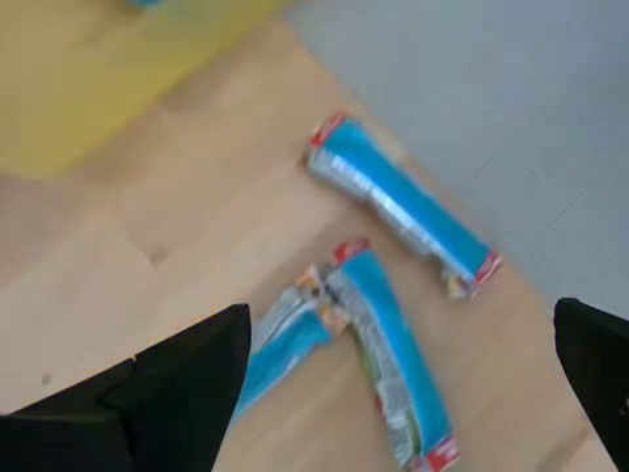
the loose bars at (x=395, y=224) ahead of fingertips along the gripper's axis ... 0.126 m.
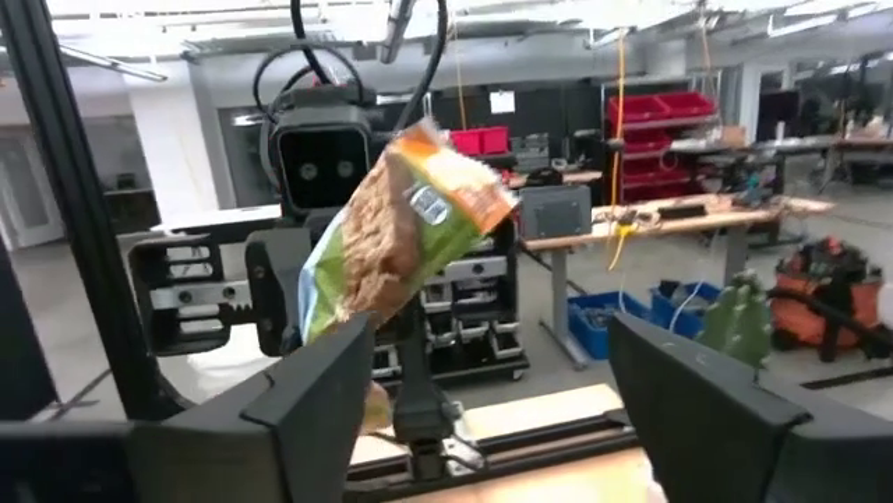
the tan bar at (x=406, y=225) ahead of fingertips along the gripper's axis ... 0.027 m.
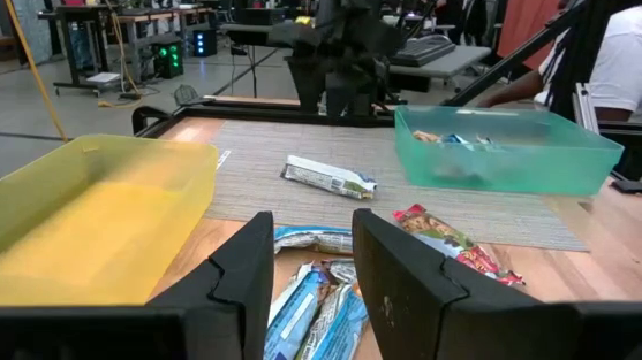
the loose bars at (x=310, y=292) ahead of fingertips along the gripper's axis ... 0.146 m.
